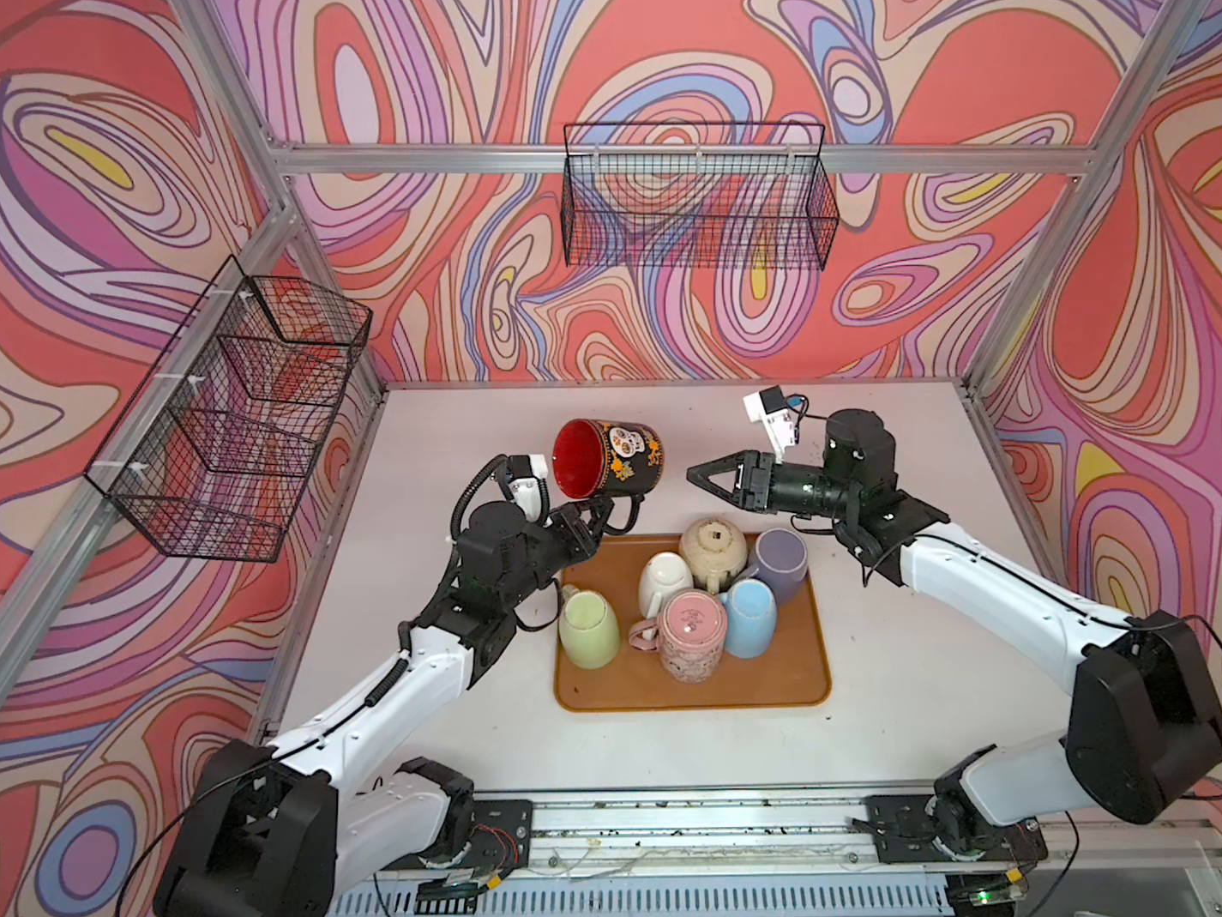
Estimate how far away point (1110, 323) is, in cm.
89.0
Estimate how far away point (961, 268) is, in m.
1.089
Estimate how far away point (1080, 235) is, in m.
0.977
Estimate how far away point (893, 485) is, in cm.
65.4
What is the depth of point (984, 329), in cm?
118.8
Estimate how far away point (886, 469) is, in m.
0.634
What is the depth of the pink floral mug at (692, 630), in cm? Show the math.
Real size ≈ 11.5 cm
Edges: (660, 662), (723, 599)
Size in the image = sqrt((723 - 660)^2 + (662 - 599)^2) = 89 px
Focal length ≈ 630 px
Depth = focal length * real size / size in the image = 630 * 11.5 / 89 = 81.4 cm
